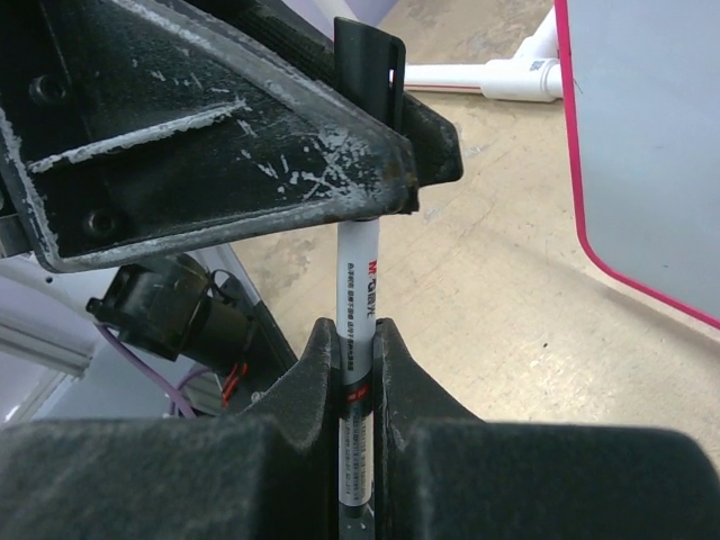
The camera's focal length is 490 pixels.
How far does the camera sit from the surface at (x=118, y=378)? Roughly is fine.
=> Depth: 66 cm.
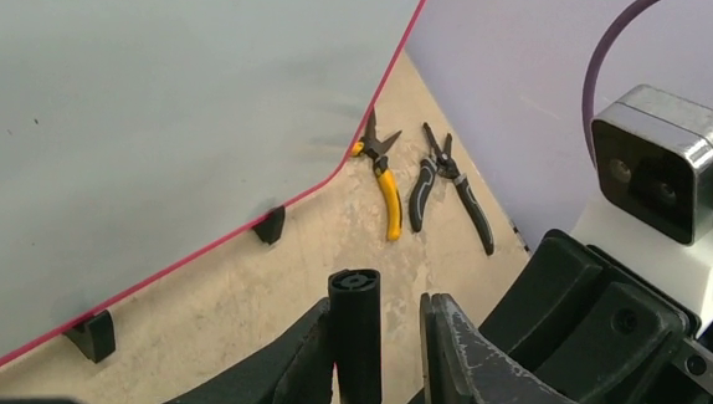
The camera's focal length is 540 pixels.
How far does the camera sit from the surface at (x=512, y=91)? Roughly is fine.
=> Depth: 69 cm.
